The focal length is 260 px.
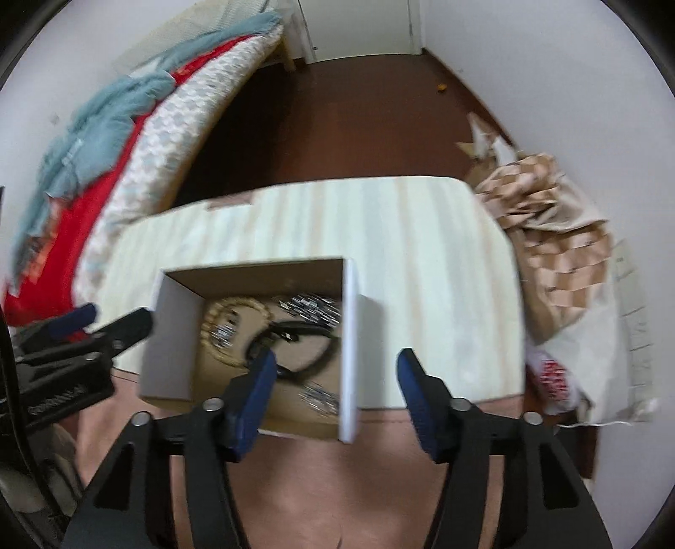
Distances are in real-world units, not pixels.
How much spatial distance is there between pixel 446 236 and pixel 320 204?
142mm

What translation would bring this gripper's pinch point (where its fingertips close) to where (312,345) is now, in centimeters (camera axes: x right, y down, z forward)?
(-2.1, 1.4, 9.3)

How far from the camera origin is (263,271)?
7.71 inches

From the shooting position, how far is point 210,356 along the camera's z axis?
235 mm

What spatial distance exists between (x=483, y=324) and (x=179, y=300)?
286 millimetres

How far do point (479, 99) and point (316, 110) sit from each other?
0.85 m

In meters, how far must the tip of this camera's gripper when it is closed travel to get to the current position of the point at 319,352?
0.09

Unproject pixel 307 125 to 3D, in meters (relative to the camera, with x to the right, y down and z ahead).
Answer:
(-0.136, -0.775, 1.071)

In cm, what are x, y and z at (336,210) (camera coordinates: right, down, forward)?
(0.0, -8.3, 27.6)

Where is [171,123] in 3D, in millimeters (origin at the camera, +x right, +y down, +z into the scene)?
(-431, -429, 479)

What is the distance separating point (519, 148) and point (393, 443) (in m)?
1.10

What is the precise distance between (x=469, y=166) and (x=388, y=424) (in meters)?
0.98

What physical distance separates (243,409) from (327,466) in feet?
0.52

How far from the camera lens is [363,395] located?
201 millimetres

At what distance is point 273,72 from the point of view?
5.008 feet

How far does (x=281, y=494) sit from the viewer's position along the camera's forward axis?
174 millimetres

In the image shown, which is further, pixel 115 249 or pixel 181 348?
pixel 115 249

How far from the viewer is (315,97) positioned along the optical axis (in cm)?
119.4

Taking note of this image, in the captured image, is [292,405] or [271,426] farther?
[292,405]

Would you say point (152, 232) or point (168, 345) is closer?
point (168, 345)

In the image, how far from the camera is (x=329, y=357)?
0.21 meters

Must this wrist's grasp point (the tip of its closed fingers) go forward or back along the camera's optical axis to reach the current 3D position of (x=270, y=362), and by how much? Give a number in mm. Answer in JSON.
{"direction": "back", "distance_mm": 28}

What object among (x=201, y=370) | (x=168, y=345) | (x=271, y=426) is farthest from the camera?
(x=201, y=370)

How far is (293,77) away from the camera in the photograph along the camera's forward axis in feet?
4.57

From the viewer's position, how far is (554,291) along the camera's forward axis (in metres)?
0.41

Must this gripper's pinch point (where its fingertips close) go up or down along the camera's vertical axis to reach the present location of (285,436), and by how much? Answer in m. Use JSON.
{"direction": "down", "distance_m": 0.052}

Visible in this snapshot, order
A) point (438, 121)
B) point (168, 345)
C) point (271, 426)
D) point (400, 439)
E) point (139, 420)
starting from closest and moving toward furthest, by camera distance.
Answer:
point (139, 420) < point (271, 426) < point (400, 439) < point (168, 345) < point (438, 121)
